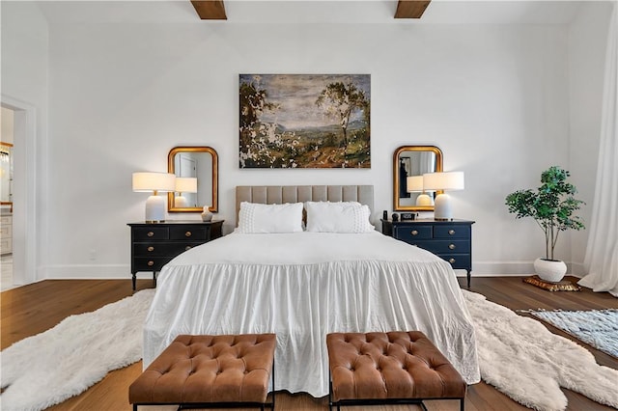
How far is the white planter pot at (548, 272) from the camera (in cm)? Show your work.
Opposite edges: (534, 268), (567, 268)
Actual size ≈ 40.0 cm
Apparent size = 567 − 534 = 33 px
Focal length ≈ 300 px
Depth = focal length × actual size ÷ apparent size = 300 × 40.0 ÷ 33 = 363.6 cm
